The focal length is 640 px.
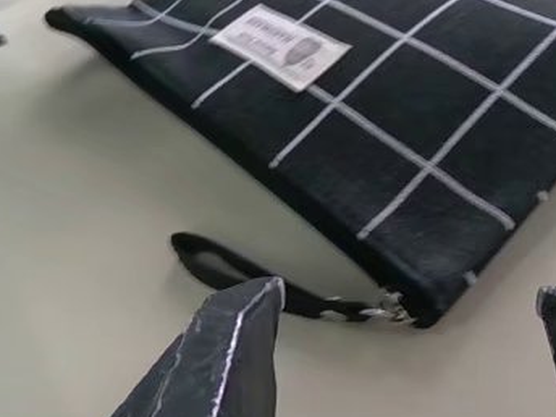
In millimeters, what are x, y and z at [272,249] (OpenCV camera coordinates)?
(-1, 13, 198)

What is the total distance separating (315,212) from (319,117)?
37mm

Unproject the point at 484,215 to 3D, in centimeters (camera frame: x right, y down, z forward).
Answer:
(5.9, 0.2, 17.7)

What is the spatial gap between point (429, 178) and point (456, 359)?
0.056 meters

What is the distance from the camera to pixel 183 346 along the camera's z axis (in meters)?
0.072

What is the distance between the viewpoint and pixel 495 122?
193mm

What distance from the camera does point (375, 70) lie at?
22.0cm

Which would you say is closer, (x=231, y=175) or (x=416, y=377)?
(x=416, y=377)

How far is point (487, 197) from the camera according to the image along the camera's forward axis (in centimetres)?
18.0

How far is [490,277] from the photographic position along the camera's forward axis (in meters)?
0.174

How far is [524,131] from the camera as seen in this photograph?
18.9 cm

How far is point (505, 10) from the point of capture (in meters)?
0.219

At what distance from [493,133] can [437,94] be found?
0.080ft

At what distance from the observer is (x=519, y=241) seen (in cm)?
17.8

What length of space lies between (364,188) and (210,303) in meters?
0.119

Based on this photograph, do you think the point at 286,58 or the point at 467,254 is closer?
the point at 467,254

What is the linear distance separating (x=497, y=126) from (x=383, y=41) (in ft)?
0.188

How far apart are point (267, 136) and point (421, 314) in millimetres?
82

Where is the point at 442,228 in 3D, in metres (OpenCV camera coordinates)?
(0.047, 0.006, 0.178)

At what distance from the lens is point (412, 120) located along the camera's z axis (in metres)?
0.202

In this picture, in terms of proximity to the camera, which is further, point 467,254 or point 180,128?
point 180,128
